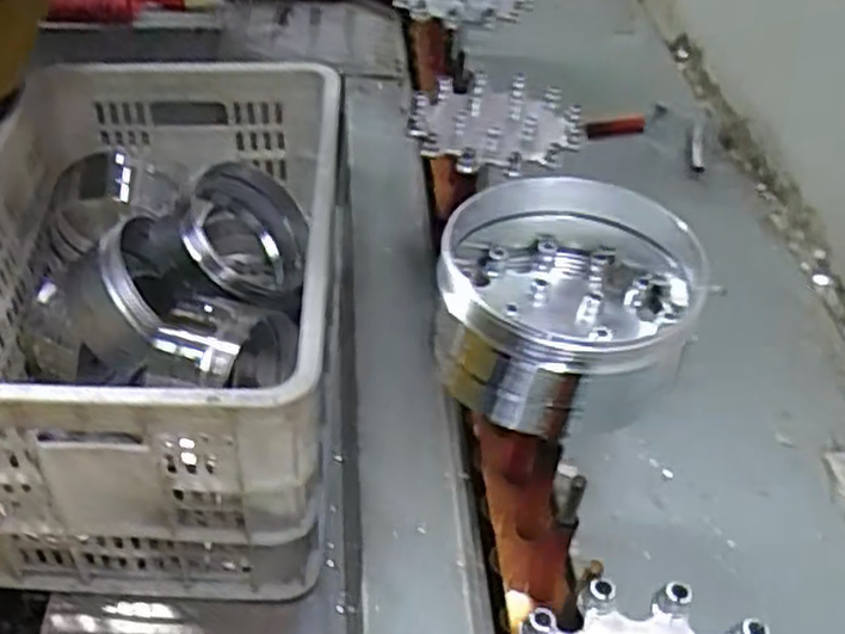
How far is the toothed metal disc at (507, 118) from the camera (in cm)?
73.7
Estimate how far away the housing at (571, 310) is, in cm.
54.7
